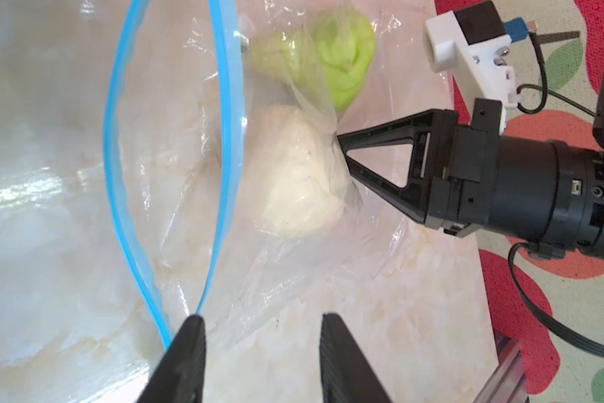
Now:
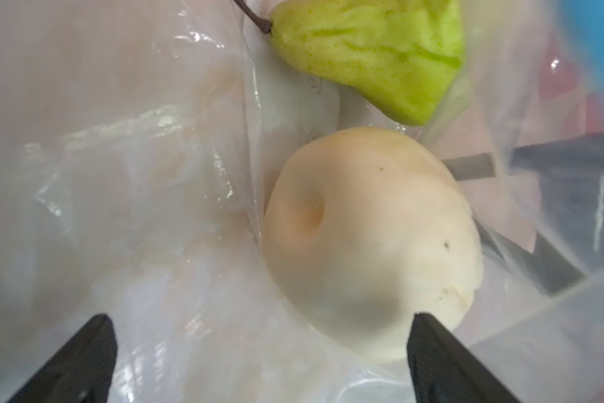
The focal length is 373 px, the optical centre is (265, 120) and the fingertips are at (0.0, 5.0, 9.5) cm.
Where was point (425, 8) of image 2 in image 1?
[324, 40]
